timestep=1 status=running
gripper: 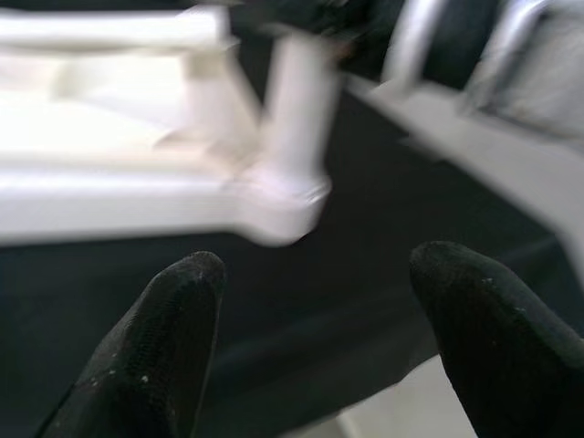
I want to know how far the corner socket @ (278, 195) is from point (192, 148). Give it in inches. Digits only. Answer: 2.8
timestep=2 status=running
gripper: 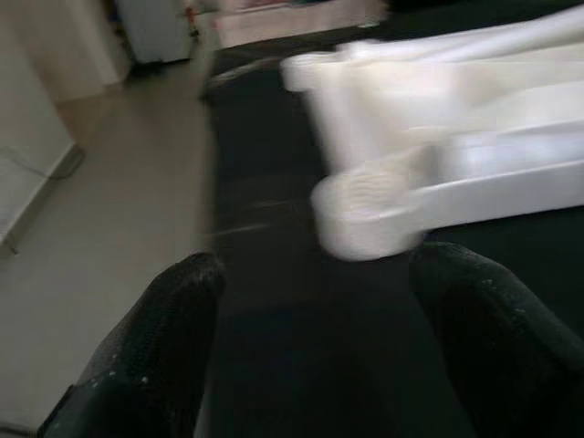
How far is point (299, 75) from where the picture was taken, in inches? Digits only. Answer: 16.7
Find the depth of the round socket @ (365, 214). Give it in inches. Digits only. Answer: 7.9
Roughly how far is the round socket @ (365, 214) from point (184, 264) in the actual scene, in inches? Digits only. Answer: 5.2
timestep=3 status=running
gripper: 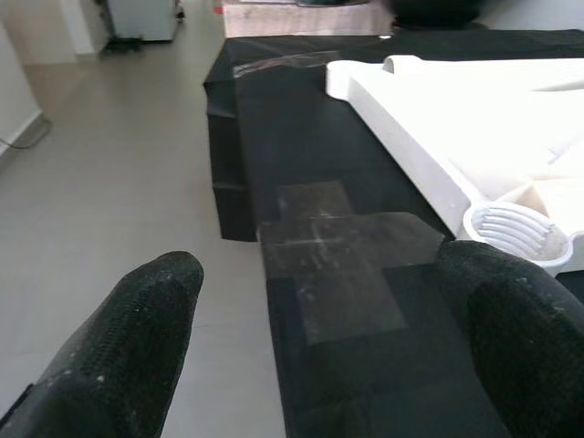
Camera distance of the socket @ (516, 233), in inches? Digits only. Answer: 8.4
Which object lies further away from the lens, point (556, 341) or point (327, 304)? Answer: point (327, 304)
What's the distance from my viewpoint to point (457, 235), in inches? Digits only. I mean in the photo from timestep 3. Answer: 9.2
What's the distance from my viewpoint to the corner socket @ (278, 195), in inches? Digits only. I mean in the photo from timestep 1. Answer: 11.2
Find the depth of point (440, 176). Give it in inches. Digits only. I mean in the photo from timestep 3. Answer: 10.4
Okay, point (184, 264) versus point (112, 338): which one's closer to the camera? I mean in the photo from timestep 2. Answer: point (112, 338)
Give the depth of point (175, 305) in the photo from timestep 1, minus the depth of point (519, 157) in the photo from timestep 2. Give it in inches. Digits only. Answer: -5.3
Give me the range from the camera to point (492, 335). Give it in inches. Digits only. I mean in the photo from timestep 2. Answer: 2.6
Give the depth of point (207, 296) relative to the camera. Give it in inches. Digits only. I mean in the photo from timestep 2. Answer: 3.5
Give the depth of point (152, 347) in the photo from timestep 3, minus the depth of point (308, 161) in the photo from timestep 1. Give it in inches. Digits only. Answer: -8.1
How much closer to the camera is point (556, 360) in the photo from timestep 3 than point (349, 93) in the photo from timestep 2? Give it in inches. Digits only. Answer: 13.2
